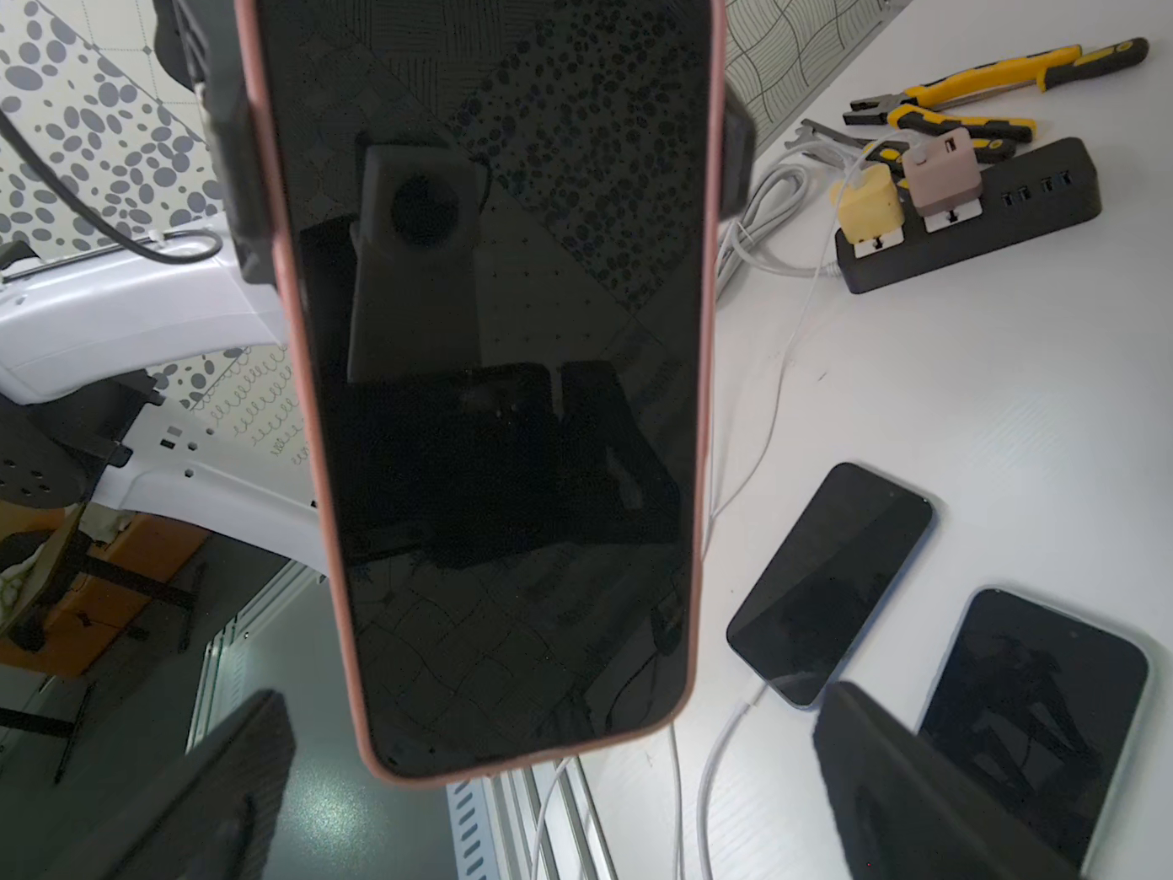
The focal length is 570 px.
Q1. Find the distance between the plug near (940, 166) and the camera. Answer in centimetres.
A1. Around 39.7 centimetres.

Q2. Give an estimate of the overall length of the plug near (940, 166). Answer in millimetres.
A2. Around 62 millimetres.

